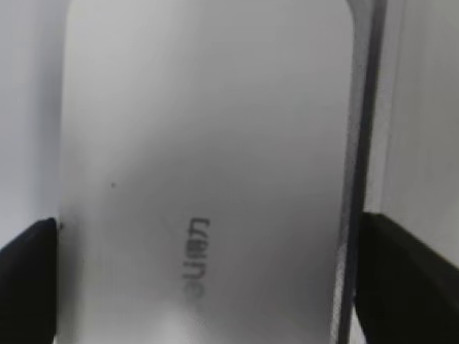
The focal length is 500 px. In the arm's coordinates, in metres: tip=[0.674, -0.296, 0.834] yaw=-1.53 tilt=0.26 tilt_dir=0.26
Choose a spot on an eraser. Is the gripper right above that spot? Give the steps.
Eraser: at (205, 175)
Spot straight below the gripper: (207, 251)
Error right in the picture ≈ 0.000 m
Error up in the picture ≈ 0.021 m
Picture right, in the arm's axes = (cos(yaw), sin(yaw)) = (cos(-1.53), sin(-1.53)) = (0.041, -0.999)
Picture up, in the arm's axes = (-sin(yaw), cos(yaw)) = (0.999, 0.041)
Move = error right × picture right + error up × picture up = 0.000 × (0.041, -0.999) + 0.021 × (0.999, 0.041) = (0.021, 0.001) m
Goal = tip + move = (0.674, -0.296) + (0.021, 0.001) = (0.695, -0.295) m
Length of the move = √(0.021² + 0.001²) = 0.021 m
Lined up (within 0.02 m)? 0.021 ≥ 0.02, so no
